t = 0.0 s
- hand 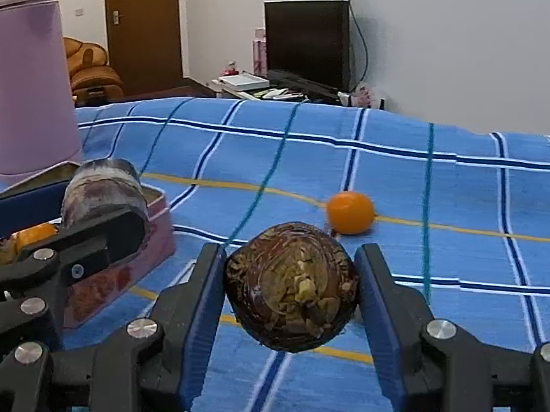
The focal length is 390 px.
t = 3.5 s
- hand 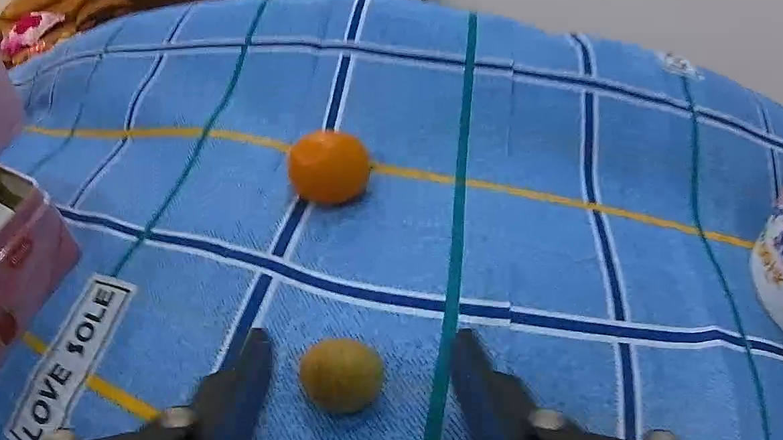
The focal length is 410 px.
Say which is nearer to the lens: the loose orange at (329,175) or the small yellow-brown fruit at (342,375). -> small yellow-brown fruit
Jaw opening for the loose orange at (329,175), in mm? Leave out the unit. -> 42
